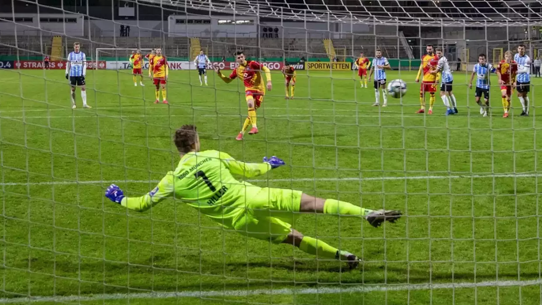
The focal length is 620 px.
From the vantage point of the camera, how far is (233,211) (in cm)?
515

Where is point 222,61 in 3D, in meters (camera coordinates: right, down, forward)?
(-0.89, -1.67, 11.45)

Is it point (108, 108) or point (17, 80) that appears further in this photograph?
point (17, 80)

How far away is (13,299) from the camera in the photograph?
4764 millimetres

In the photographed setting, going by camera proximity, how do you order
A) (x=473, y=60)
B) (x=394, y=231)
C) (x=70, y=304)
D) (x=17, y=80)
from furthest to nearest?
(x=17, y=80), (x=473, y=60), (x=394, y=231), (x=70, y=304)

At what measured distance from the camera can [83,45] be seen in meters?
11.2

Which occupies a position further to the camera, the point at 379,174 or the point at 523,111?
the point at 523,111

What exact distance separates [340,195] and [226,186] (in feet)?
9.11

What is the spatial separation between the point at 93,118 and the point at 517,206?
35.0 feet

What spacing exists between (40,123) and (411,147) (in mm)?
8577

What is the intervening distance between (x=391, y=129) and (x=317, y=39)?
4.05m

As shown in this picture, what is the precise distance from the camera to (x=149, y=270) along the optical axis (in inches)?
212

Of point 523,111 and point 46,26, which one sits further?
point 523,111

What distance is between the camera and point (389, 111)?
58.4 ft

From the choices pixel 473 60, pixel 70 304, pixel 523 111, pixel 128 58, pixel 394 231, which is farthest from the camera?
pixel 523 111

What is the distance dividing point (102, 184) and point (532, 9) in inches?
221

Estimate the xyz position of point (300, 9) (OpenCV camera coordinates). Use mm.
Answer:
(371, -1811, 7895)

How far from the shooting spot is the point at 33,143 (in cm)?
1131

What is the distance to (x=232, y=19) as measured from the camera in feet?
21.2

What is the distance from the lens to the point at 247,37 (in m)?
7.81

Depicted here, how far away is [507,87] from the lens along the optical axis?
13.0 m

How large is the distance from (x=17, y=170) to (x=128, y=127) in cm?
464

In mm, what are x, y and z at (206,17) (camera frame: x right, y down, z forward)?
(-645, -1352, 6238)
